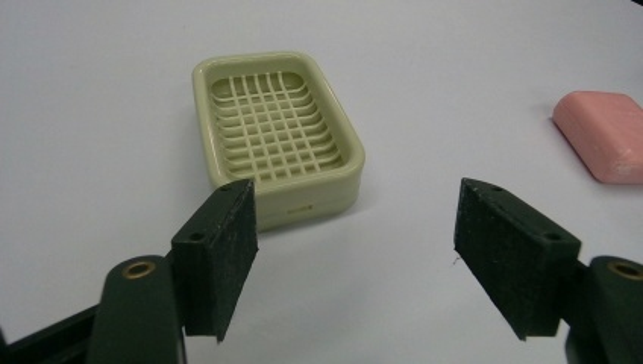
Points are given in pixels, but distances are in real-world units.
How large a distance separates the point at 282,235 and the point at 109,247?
88 millimetres

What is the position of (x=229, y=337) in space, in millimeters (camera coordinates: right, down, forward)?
(-41, 70, 148)

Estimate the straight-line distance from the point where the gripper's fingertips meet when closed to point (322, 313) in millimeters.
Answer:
72

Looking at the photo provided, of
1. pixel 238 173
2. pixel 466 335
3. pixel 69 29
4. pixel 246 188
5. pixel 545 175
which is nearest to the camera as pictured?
pixel 246 188

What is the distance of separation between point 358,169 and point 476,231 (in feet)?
0.303

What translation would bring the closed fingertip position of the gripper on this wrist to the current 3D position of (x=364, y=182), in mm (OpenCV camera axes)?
(18, -7, 98)

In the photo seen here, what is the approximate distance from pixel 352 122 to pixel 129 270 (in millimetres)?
201

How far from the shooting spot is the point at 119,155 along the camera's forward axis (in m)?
0.205

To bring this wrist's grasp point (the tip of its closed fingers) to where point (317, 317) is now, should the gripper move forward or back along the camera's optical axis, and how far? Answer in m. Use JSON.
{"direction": "forward", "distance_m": 0.043}

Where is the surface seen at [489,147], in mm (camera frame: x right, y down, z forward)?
(125, -26, 244)

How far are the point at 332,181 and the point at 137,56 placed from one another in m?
0.212

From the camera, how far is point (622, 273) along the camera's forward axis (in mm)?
62

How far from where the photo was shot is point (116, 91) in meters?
0.241

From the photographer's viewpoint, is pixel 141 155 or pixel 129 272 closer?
pixel 129 272

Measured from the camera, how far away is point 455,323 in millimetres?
161

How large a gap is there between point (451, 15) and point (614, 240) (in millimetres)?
290

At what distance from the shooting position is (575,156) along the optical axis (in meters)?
0.247

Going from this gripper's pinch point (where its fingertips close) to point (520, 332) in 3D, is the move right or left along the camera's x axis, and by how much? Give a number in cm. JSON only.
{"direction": "right", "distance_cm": 3.5}

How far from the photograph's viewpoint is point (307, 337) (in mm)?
151

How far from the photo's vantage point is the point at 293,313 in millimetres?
157

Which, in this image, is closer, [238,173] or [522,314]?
[522,314]

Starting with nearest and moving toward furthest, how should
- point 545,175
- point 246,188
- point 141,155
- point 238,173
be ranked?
point 246,188 < point 238,173 < point 141,155 < point 545,175

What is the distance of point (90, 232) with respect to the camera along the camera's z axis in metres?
0.171

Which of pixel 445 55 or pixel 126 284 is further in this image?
pixel 445 55

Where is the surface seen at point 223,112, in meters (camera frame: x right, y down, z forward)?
(-0.064, -0.046, 0.216)

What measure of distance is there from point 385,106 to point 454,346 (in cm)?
17.5

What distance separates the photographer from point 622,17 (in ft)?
1.389
